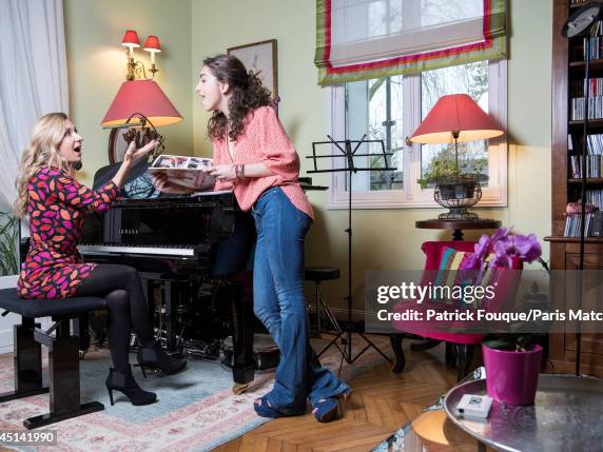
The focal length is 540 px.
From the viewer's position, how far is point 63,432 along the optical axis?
2.05 metres

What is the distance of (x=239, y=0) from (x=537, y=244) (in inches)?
157

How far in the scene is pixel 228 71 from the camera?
7.14ft

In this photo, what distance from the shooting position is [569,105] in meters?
2.92

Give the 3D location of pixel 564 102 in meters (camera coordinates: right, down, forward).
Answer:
(1.39, -0.65, 2.86)

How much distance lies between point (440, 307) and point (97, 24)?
3055 millimetres

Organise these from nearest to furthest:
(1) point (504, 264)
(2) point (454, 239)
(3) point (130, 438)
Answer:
(1) point (504, 264) < (3) point (130, 438) < (2) point (454, 239)

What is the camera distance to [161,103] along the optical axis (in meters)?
3.60

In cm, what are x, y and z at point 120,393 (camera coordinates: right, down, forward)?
(-82, 76, 249)

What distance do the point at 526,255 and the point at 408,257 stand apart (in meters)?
2.68

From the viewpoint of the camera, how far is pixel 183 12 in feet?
15.2

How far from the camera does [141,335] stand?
7.79 feet

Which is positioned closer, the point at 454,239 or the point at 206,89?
the point at 206,89

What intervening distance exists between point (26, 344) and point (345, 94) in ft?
8.79

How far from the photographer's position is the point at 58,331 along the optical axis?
2.32 meters

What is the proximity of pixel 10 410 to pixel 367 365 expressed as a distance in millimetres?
1719

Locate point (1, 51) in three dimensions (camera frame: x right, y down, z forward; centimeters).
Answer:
(-180, -105, 328)

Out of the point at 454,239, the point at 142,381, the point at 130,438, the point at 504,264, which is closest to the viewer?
the point at 504,264

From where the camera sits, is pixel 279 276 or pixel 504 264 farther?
pixel 279 276

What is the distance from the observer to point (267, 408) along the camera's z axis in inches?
86.3

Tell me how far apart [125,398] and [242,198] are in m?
1.06

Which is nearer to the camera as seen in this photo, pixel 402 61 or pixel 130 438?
pixel 130 438

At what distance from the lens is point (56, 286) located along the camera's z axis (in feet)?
7.24
